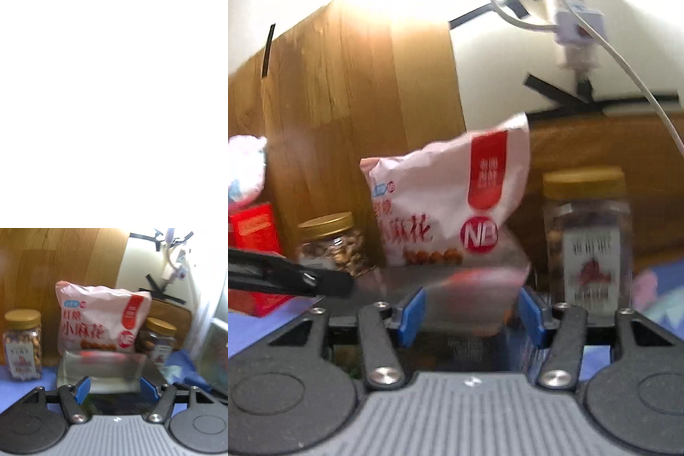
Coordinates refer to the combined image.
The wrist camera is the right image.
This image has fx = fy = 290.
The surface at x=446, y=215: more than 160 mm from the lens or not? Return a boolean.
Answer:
True
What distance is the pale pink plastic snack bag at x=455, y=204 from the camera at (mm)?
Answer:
The camera sees the pale pink plastic snack bag at x=455, y=204 at a depth of 330 mm.
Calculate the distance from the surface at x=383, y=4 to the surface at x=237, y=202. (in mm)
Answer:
Straight-line distance, the surface at x=383, y=4 to the surface at x=237, y=202: 419 mm.
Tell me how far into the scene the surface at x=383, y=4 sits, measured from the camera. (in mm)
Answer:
The camera is separated from the surface at x=383, y=4 by 346 mm.
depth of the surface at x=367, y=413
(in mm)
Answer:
Looking through the camera, the surface at x=367, y=413 is about 45 mm away.
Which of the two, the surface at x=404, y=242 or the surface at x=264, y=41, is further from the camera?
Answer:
Between the surface at x=404, y=242 and the surface at x=264, y=41, the greater distance from the camera belongs to the surface at x=264, y=41.
